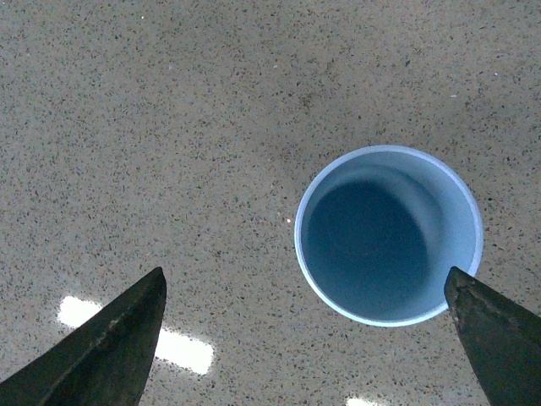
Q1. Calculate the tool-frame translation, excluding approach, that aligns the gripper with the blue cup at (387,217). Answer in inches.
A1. It's 2.9 in to the right and 2.2 in down.

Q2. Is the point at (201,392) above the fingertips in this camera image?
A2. No.

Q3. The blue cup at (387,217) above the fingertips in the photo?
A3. Yes.

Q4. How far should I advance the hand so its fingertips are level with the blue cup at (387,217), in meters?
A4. 0.125 m more.

